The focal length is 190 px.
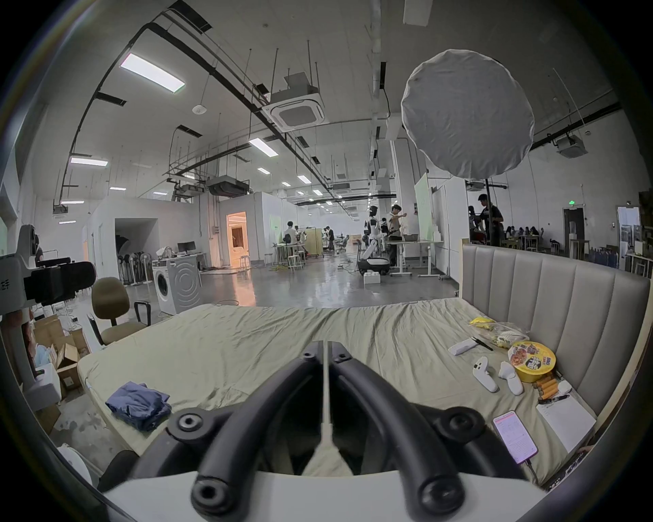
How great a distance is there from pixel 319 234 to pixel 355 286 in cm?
397.9

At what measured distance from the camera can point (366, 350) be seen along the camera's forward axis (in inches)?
26.88

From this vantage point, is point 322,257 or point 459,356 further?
point 322,257

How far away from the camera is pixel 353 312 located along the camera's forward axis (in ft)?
3.526

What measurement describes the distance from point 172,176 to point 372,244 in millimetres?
7087

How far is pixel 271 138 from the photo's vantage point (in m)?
4.216

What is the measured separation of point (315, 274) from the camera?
5003 mm

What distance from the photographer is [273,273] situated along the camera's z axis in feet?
17.877

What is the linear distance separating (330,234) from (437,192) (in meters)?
4.216

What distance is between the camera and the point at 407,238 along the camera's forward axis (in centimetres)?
377.3

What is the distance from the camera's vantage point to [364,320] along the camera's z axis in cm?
95.6

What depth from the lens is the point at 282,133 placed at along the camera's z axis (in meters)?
4.298

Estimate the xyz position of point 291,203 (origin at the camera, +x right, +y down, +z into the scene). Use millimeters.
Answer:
(-1447, -2377, 7664)

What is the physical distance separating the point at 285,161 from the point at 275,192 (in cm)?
142.3

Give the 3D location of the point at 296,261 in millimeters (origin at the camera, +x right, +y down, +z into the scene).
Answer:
(-998, 8, 6234)

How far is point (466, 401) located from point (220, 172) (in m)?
8.538

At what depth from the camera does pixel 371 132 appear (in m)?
5.834

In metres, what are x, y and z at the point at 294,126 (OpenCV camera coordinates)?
(-0.636, -2.688, 3.205)

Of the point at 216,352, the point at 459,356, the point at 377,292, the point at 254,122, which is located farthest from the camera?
the point at 254,122

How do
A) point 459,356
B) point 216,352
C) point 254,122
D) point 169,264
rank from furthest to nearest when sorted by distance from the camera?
1. point 254,122
2. point 169,264
3. point 216,352
4. point 459,356

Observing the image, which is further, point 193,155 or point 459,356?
point 193,155

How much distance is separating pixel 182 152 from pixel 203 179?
154.8 centimetres

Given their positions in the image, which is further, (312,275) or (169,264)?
(312,275)
